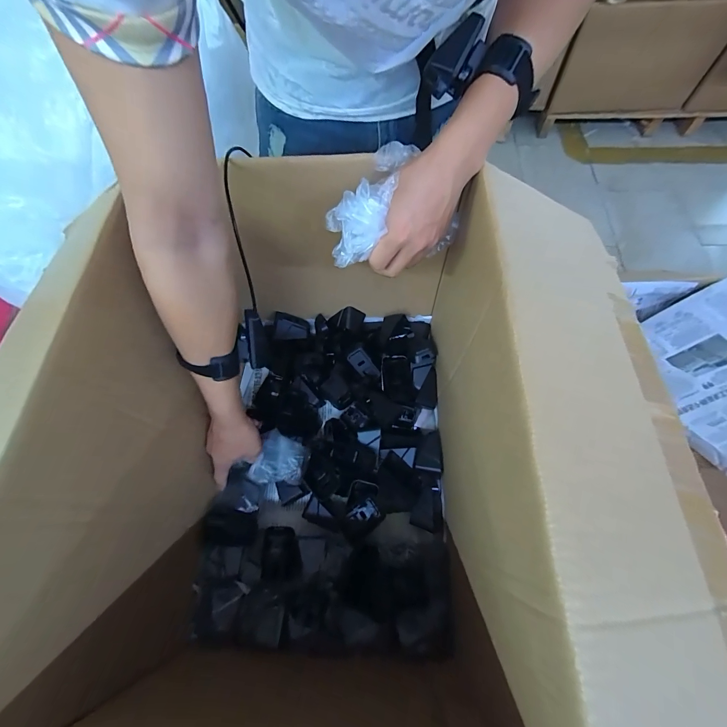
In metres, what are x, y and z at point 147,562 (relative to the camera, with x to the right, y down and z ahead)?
(-0.237, 0.218, 0.370)

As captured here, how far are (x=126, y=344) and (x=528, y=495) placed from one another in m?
0.372

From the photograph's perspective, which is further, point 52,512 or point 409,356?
point 409,356

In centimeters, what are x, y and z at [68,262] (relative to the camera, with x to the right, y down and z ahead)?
(-37.3, -12.7, 42.5)

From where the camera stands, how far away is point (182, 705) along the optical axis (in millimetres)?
394

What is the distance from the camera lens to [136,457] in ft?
1.140

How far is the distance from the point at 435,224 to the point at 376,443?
334 mm

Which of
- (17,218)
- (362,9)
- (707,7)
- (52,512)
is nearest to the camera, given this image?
(362,9)

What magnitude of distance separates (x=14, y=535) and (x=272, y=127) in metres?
0.505

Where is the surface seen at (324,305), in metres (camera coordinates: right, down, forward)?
(-0.069, -0.102, 0.594)

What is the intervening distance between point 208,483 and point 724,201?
2202 millimetres

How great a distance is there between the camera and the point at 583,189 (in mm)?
1491

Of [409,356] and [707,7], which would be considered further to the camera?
[707,7]

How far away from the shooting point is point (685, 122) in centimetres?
150.6

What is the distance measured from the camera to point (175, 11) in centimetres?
17.9

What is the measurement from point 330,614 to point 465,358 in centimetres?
36.2

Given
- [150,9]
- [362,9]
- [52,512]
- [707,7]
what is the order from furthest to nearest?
1. [707,7]
2. [52,512]
3. [362,9]
4. [150,9]

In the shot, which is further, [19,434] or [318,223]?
[318,223]

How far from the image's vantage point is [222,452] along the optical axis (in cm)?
46.3

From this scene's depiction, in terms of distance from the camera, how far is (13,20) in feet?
0.912

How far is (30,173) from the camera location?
1.185ft

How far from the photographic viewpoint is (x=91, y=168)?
385 millimetres

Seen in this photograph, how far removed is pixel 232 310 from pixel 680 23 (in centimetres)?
209.9
